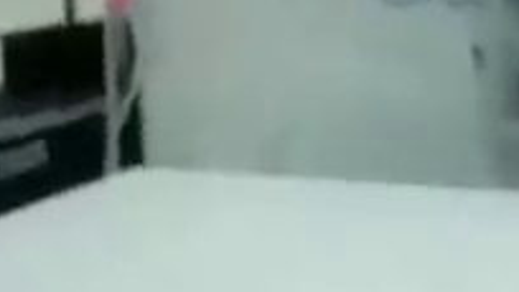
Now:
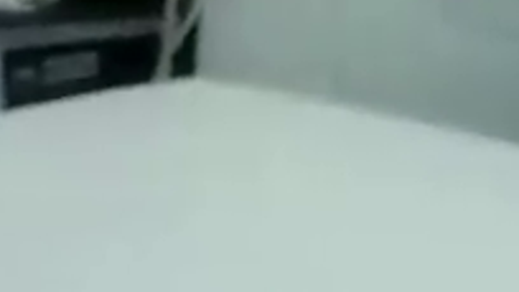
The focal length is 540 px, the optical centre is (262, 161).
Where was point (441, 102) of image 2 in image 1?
[385, 140]
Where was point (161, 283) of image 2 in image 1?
out of view
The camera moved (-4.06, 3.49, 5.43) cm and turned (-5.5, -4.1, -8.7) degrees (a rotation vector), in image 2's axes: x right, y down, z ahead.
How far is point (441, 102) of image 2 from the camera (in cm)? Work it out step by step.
Match in image 1: (385, 140)
Lens distortion: too large to triangulate
Depth by eye ≈ 228.5 cm
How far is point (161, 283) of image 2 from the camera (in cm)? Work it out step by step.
Match in image 1: out of view, so can't triangulate
Depth by eye ≈ 30.7 cm
